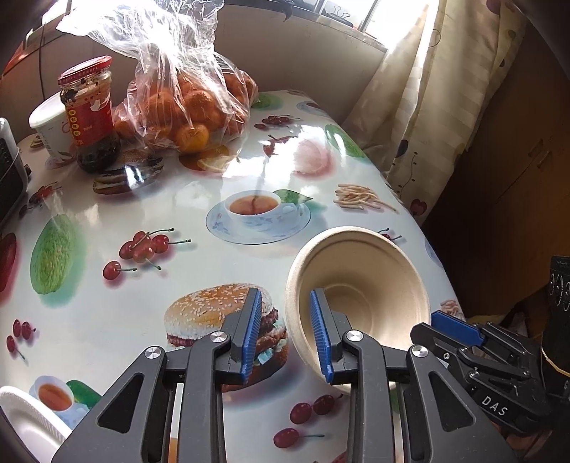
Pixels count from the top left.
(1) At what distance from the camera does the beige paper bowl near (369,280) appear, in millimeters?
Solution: 191 mm or so.
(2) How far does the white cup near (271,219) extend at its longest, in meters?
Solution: 0.075 m end to end.
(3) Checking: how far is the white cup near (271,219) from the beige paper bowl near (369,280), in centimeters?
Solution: That's roughly 11.3 cm.
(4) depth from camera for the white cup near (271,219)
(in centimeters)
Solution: It's about 22.2 cm away.
